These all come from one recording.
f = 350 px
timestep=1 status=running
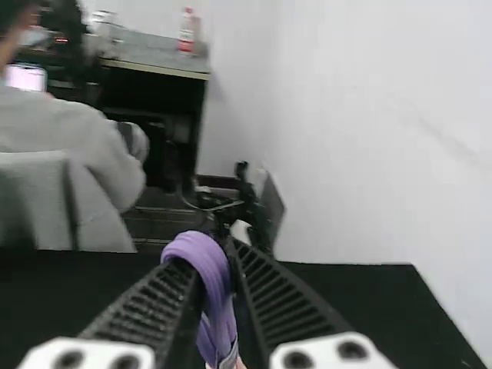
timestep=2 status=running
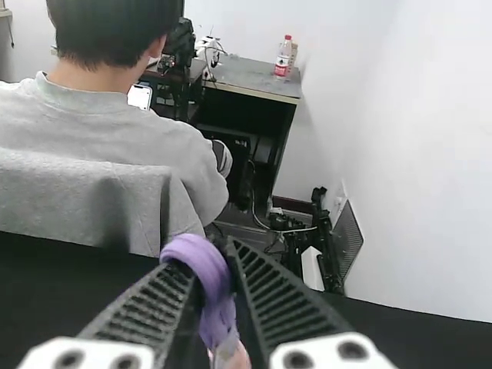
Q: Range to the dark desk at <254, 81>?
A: 1.657 meters
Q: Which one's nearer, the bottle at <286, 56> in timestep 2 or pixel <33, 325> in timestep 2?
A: pixel <33, 325> in timestep 2
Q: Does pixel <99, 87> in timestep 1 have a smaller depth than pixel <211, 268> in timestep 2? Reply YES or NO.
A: NO
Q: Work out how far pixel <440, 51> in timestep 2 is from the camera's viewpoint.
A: 0.974 meters
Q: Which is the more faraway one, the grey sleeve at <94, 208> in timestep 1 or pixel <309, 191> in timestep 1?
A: pixel <309, 191> in timestep 1
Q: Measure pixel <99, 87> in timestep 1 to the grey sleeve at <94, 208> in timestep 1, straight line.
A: 0.885 meters
